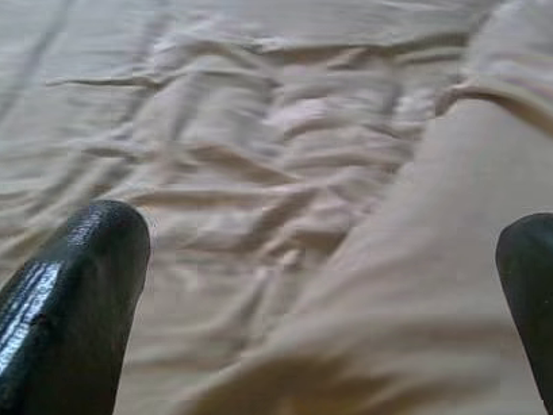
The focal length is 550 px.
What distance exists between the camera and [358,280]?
293 millimetres

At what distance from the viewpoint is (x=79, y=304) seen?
7.0cm

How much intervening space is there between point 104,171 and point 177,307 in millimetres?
180

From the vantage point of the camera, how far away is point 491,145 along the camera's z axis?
375 mm

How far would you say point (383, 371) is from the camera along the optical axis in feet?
0.819

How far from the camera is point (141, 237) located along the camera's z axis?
0.335 ft

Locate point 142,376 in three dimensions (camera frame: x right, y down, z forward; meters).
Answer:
(-0.090, 0.113, 0.363)

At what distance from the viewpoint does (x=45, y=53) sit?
0.671m

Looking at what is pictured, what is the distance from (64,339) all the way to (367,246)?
269 mm

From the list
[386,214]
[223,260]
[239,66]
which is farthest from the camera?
[239,66]

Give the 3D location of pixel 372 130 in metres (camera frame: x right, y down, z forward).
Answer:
(0.098, -0.080, 0.559)

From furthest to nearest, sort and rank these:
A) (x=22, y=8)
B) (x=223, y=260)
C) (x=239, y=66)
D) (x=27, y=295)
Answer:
(x=22, y=8) > (x=239, y=66) > (x=223, y=260) > (x=27, y=295)

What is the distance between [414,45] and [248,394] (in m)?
0.529

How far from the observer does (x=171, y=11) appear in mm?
742

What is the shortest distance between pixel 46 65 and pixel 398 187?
0.478 m

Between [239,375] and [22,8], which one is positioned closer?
[239,375]

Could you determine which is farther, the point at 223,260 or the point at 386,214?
the point at 223,260

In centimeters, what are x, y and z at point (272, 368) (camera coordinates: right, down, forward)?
(-0.2, 8.0, 27.1)

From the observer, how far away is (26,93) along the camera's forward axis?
607 mm

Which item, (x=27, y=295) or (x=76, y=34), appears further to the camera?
(x=76, y=34)

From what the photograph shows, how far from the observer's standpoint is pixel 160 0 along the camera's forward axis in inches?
30.11

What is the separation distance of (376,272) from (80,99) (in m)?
0.436

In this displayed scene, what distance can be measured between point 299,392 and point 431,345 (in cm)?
6.8
